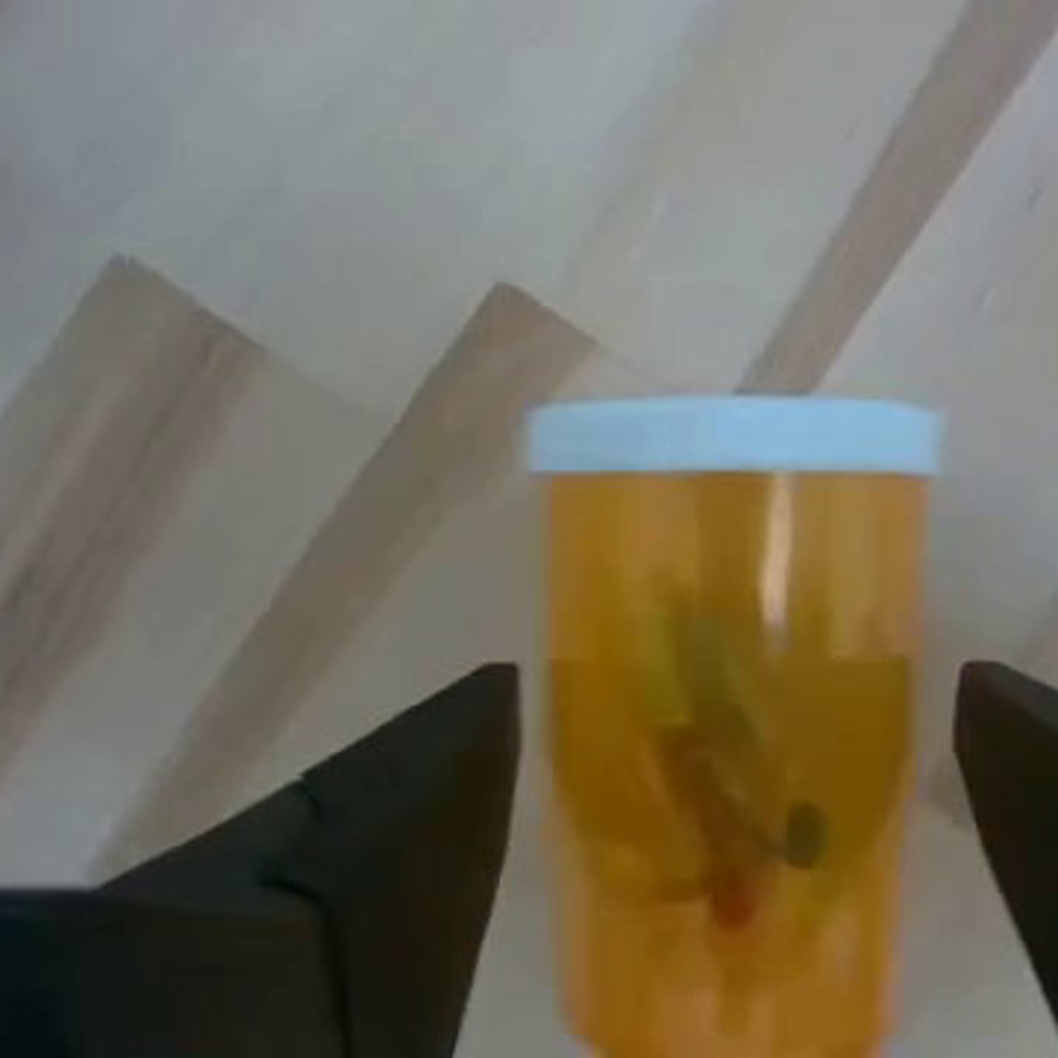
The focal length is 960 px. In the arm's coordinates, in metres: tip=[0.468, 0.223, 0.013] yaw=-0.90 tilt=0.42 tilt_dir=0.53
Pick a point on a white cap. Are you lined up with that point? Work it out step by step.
White cap: at (677, 436)
Spot straight below the gripper: (743, 696)
Gap right in the image: about -0.010 m
Gap up in the image: about 0.026 m
Image right, in the arm's axes = (cos(yaw), sin(yaw)) = (cos(-0.90), sin(-0.90)) = (0.622, -0.783)
Image up, in the arm's axes = (-sin(yaw), cos(yaw)) = (0.783, 0.622)
Move = gap right * image right + gap up * image up = -0.010 * (0.622, -0.783) + 0.026 * (0.783, 0.622) = (0.014, 0.024) m
Target = tip + move = (0.468, 0.223) + (0.014, 0.024) = (0.482, 0.247) m
Distance to move = sqrt(0.014^2 + 0.024^2) = 0.028 m
Lined up (within 0.02 m)? 0.028 >= 0.02, so no
